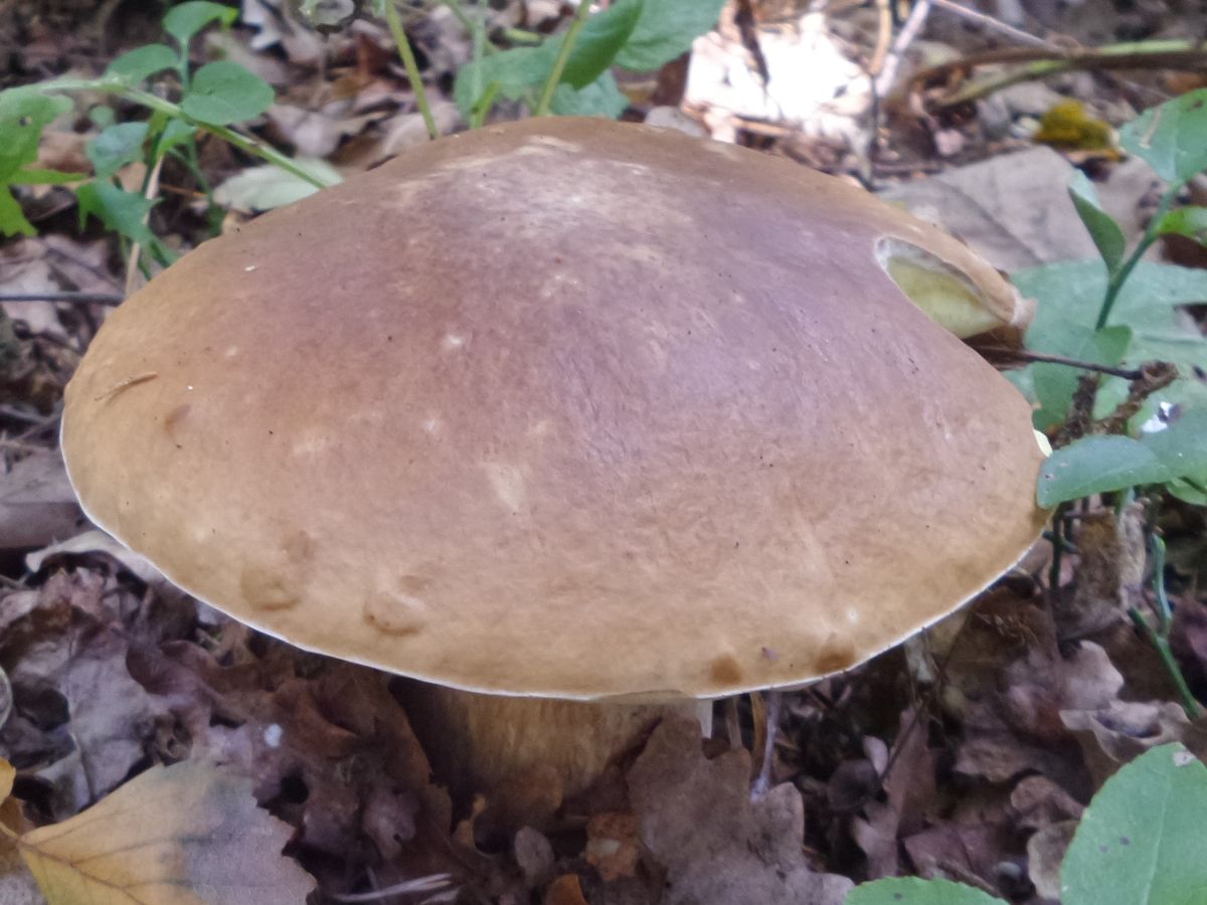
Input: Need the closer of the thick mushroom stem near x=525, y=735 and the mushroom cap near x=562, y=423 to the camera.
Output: mushroom cap
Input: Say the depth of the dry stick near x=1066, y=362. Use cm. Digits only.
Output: 31.2
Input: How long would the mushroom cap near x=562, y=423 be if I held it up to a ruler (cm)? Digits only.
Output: 16.7
